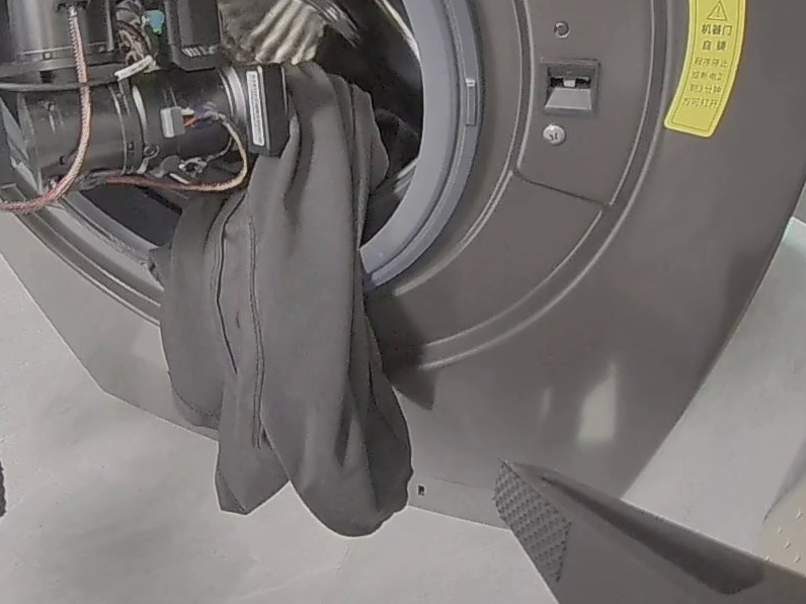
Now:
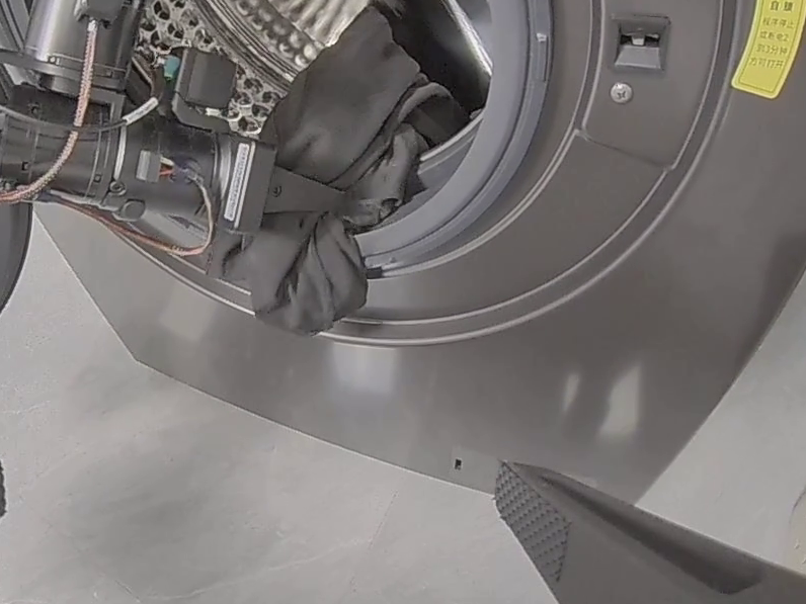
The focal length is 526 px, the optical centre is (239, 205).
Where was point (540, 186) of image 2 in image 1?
[479, 225]
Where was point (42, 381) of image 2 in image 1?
[11, 413]
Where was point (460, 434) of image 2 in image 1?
[421, 461]
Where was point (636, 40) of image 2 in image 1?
[566, 83]
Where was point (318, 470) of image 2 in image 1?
[285, 498]
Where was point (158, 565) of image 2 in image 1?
[129, 595]
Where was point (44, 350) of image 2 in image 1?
[12, 381]
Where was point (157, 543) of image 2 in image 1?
[127, 574]
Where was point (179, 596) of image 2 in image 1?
out of view
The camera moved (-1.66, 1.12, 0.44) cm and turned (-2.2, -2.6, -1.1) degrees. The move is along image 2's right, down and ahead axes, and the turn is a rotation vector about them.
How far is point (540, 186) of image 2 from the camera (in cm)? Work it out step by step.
In image 1: (479, 225)
Lens distortion: too large to triangulate
Estimated depth ≈ 22.4 cm
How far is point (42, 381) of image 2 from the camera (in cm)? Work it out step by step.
In image 1: (11, 413)
Lens distortion: too large to triangulate
Estimated depth ≈ 74.0 cm
